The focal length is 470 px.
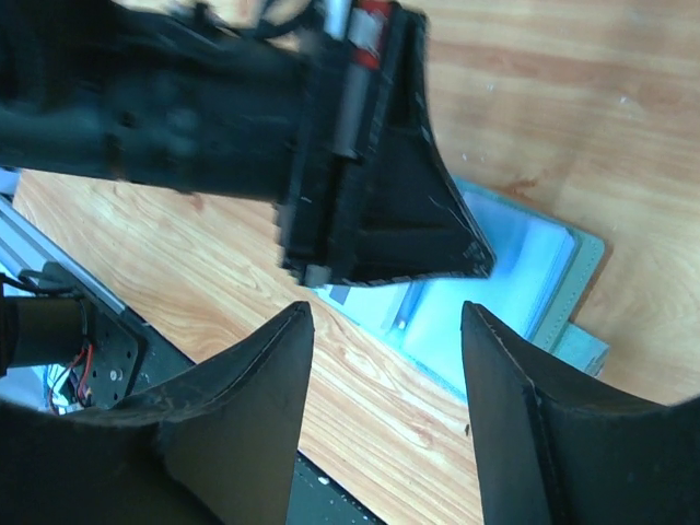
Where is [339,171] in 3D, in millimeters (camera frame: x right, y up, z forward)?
(-3, 31, 160)

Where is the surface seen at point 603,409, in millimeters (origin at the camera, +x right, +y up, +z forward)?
(35, -20, 62)

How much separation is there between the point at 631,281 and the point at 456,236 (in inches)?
3.31

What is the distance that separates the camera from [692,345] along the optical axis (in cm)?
18.8

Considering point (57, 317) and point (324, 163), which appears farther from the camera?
point (57, 317)

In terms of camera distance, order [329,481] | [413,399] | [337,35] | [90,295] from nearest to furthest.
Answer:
1. [337,35]
2. [413,399]
3. [329,481]
4. [90,295]

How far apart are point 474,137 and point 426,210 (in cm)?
8.7

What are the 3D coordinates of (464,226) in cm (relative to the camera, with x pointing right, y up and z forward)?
(5.0, 1.6, 20.2)

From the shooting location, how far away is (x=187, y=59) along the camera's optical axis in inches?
5.59

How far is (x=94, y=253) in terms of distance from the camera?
0.484 m

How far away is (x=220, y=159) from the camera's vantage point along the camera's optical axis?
0.152 metres

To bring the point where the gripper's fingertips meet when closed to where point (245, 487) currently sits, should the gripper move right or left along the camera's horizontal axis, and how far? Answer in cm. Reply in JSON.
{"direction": "left", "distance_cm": 2.4}

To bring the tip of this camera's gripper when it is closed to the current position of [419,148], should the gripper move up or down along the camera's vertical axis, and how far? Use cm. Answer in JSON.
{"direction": "up", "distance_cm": 6.0}

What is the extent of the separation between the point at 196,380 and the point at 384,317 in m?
0.185

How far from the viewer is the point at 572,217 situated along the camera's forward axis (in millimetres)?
222

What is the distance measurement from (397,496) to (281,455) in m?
0.184

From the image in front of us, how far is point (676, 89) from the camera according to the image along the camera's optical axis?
0.199 m

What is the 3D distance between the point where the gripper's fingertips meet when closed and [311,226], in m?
0.035

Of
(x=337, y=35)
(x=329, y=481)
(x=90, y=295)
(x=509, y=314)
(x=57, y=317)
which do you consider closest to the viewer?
(x=337, y=35)

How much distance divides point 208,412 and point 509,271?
0.186 m

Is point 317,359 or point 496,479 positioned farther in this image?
point 317,359

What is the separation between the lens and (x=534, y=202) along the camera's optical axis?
23.3 cm

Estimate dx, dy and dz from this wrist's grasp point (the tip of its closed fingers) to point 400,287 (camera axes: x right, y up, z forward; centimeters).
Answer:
(2.3, 0.3, 11.3)

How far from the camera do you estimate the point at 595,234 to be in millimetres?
215

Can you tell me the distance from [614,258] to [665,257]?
0.021 meters

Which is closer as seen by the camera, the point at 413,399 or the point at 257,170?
the point at 257,170

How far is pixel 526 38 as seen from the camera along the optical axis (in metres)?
0.242
